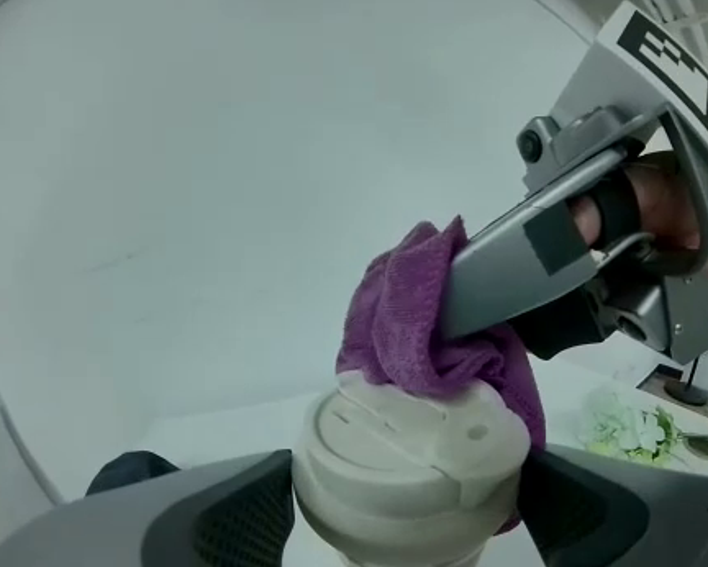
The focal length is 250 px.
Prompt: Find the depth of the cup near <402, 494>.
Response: ~2.4 in

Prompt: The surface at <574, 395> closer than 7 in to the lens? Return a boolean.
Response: False

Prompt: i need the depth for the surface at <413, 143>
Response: ~20.3 in

